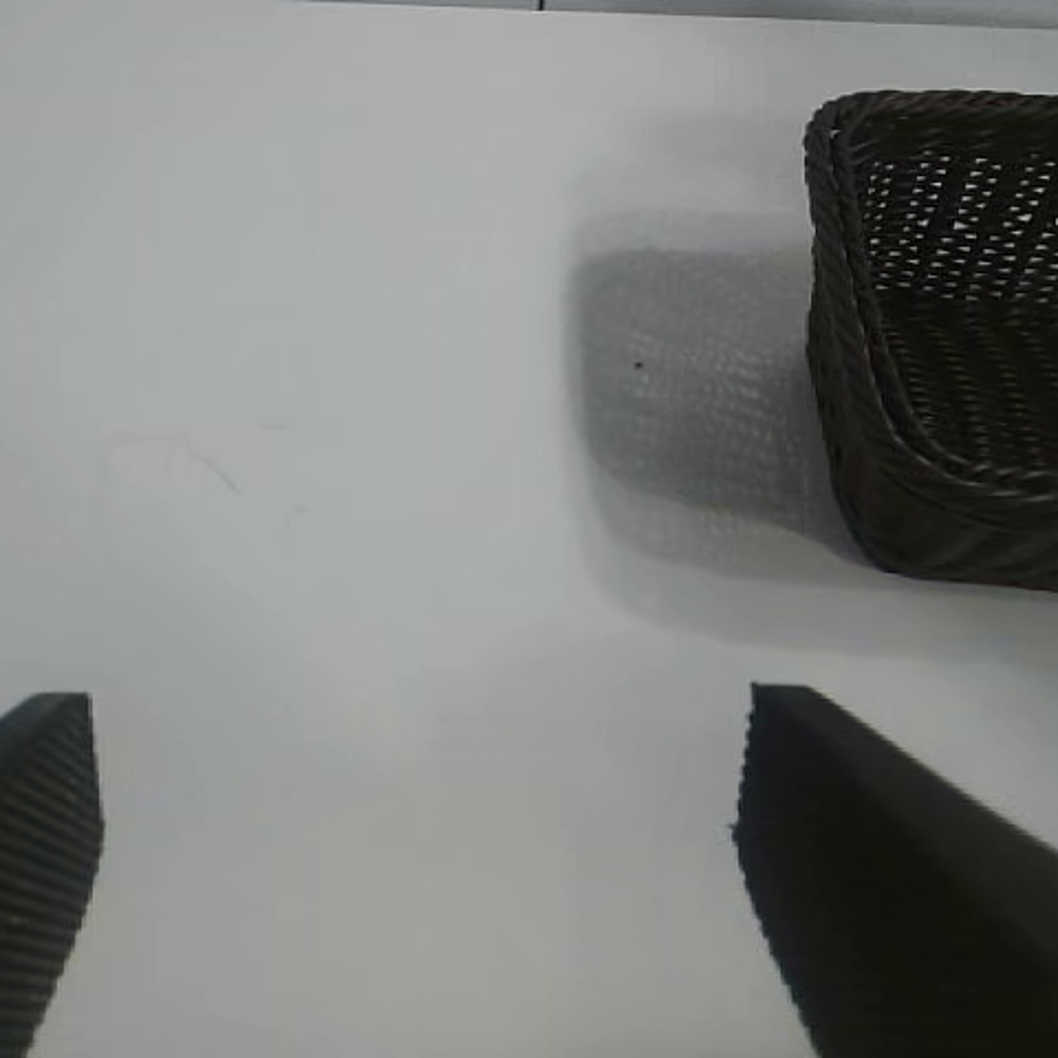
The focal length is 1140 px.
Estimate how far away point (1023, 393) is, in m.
0.467
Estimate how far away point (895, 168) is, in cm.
44.8
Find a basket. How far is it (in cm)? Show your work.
Pixel: (968, 208)
Edges: (963, 93), (963, 580)
Span in pixels = 580 - 93 = 487 px
Physical span ≈ 18.6 cm
Depth = focal length * physical span / span in pixels = 1140 * 18.6 / 487 = 43.5 cm
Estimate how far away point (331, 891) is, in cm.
34.1
